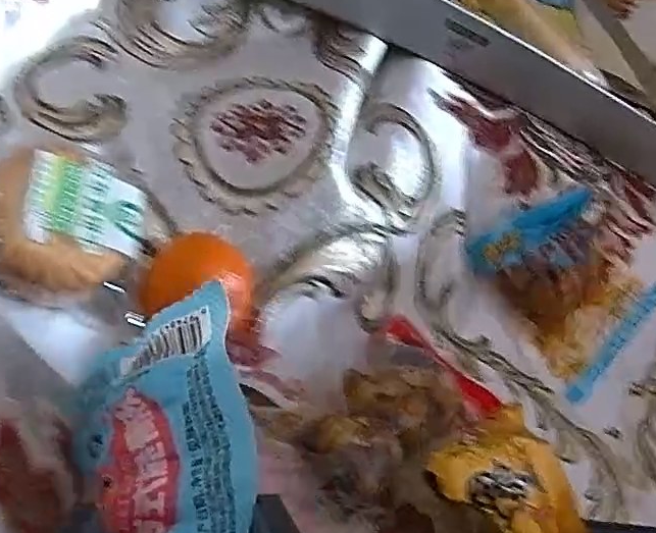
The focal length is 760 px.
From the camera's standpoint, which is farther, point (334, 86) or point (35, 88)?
point (334, 86)

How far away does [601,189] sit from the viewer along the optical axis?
1.246 feet

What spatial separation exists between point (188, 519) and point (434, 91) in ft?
0.89

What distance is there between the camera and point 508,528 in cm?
23.2

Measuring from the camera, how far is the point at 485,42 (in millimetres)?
363

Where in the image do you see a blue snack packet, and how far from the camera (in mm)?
[169,476], 137 mm

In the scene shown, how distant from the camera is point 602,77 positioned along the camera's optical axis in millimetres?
412

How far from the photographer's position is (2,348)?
0.20 metres

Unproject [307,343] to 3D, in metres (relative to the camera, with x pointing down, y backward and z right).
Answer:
(0.028, -0.273, -0.007)

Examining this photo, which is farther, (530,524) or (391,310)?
(391,310)

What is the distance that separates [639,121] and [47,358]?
0.34m

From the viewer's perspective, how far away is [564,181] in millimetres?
372

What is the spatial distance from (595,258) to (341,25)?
0.17 m

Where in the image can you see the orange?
(200,277)

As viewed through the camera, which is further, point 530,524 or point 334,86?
point 334,86

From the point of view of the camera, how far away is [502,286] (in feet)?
1.11

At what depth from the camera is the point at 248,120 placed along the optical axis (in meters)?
0.30

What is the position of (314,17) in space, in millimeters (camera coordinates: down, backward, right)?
(-124, -365, -3)

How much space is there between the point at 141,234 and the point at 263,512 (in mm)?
142
